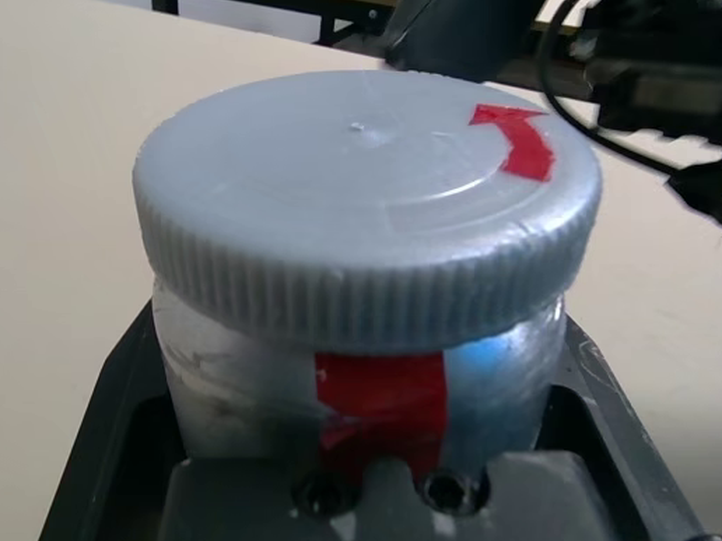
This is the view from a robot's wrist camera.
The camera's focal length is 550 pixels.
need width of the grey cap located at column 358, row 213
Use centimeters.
5.5
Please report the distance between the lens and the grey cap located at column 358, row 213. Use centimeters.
6.1
